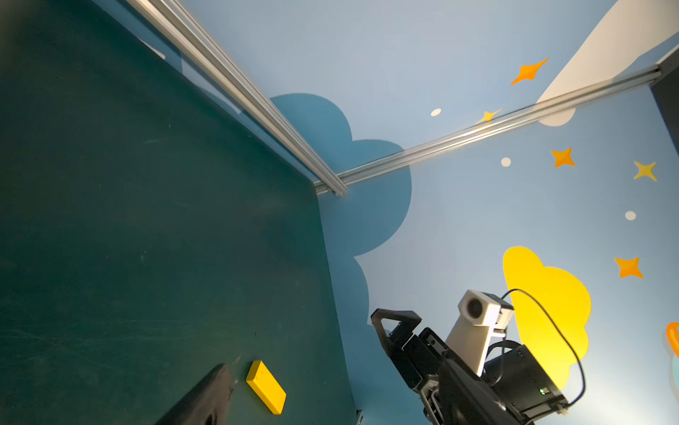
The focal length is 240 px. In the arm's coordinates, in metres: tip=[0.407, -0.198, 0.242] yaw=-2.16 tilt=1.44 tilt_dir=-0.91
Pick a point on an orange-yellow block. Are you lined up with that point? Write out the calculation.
Orange-yellow block: pixel (260, 379)
Spot straight below the gripper: (33, 401)
Gap right in the image ≈ 0.227 m
Gap up in the image ≈ 0.056 m
Image right, in the arm's axes = (cos(yaw), sin(yaw)) = (cos(-2.16), sin(-2.16)) = (-0.556, -0.831)
Image up, in the arm's axes = (-sin(yaw), cos(yaw)) = (0.831, -0.556)
Move = gap right × image right + gap up × image up = 0.227 × (-0.556, -0.831) + 0.056 × (0.831, -0.556) = (-0.080, -0.220) m
Target = tip + move = (0.407, -0.198) + (-0.080, -0.220) = (0.327, -0.418) m
Length of the move = √((-0.080)² + (-0.220)²) = 0.234 m
Lined up (within 0.02 m)? 0.234 ≥ 0.02, so no
